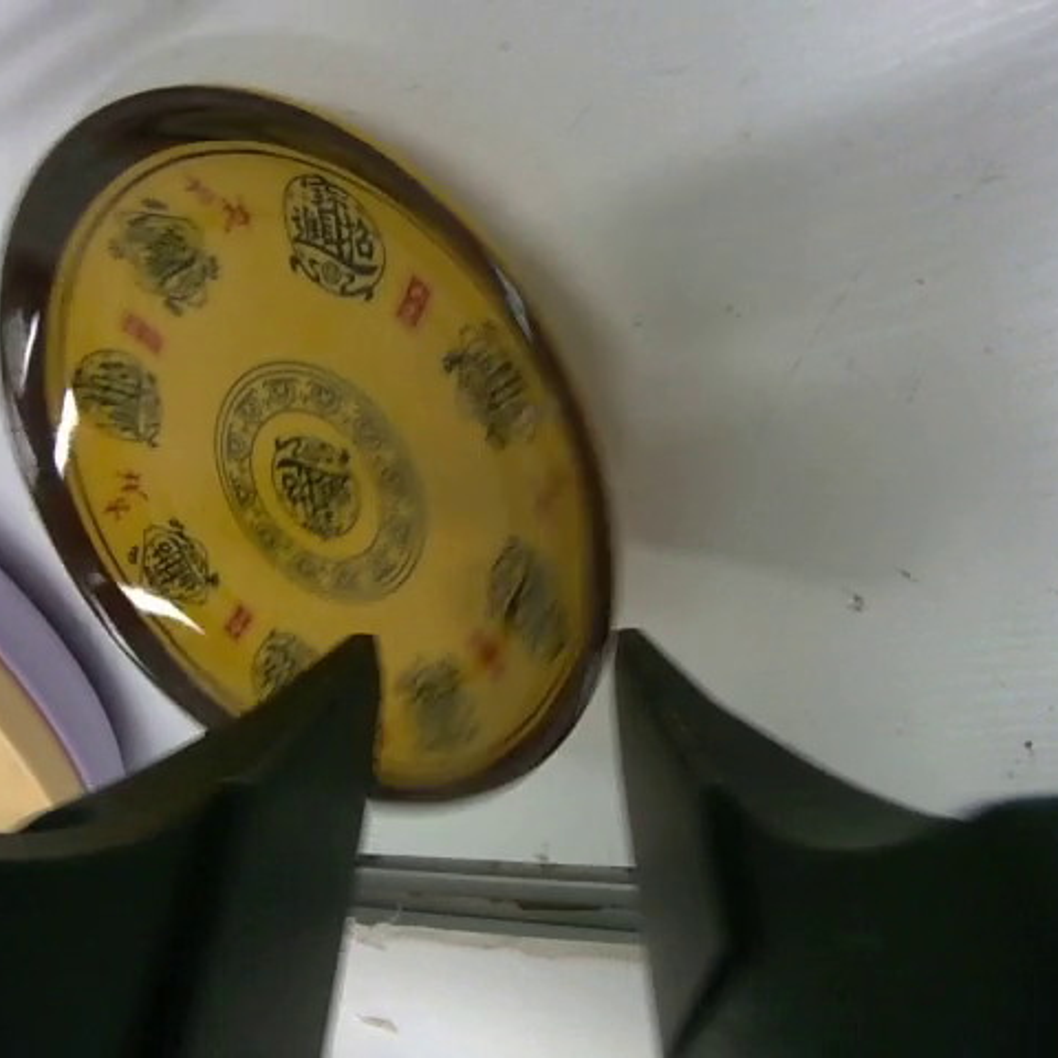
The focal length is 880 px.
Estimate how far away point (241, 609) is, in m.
0.21
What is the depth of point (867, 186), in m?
0.12
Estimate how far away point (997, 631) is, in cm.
15.0
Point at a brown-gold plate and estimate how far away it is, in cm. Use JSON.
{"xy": [298, 430], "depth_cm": 17.6}
